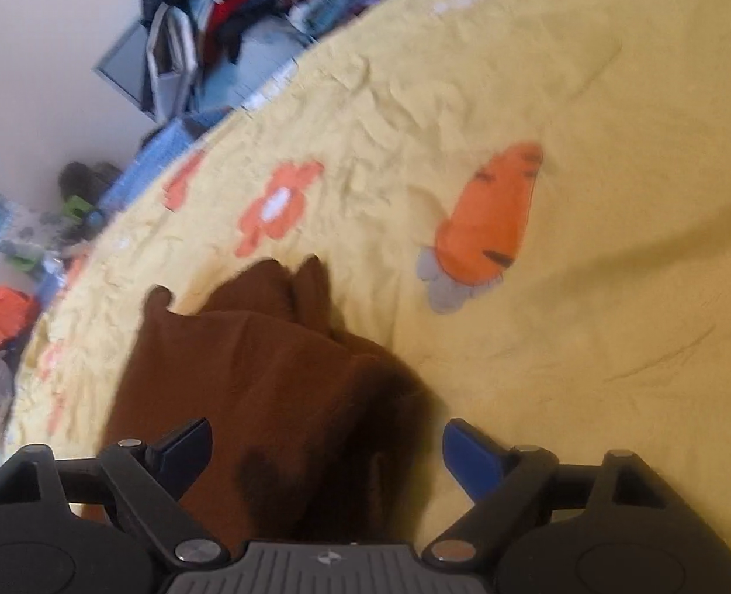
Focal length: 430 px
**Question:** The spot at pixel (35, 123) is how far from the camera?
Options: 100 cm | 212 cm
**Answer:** 212 cm

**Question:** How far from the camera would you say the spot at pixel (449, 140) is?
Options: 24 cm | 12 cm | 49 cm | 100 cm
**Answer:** 24 cm

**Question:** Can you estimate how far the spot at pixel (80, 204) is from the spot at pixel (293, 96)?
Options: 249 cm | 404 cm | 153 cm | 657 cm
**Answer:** 249 cm

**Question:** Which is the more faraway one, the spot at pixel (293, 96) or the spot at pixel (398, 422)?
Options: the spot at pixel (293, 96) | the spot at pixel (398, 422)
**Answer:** the spot at pixel (293, 96)

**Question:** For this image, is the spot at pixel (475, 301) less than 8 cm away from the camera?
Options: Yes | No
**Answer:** No

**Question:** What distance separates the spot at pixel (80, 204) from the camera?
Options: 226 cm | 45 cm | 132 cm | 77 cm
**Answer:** 226 cm

